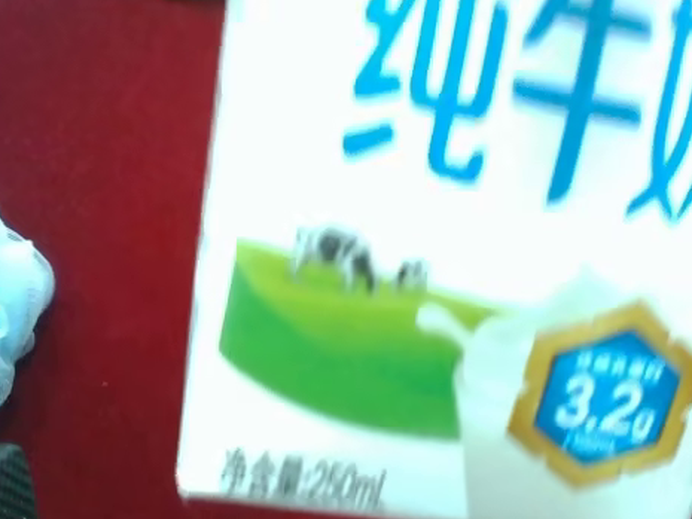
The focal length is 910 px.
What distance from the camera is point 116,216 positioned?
0.45 meters

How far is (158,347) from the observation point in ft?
1.36

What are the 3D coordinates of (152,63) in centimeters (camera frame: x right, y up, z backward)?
(-9.8, 10.0, -47.3)

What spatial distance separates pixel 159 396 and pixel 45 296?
0.244 feet

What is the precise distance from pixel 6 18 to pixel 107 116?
10.2cm

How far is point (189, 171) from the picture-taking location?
44.2 centimetres

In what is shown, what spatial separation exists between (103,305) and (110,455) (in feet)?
0.23

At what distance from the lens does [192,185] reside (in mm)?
438

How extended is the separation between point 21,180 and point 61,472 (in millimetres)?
155

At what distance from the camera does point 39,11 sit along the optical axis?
513mm

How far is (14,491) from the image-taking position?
0.355 feet

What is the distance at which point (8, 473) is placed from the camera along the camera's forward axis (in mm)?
106

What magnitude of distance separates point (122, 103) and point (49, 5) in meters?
0.09

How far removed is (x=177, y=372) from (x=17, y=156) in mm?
159

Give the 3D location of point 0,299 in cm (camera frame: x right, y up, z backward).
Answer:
(-14.8, -1.7, -39.8)

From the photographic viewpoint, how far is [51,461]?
413 millimetres

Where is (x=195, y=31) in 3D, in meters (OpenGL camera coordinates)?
(-0.076, 0.115, -0.470)

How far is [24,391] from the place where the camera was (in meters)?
0.43
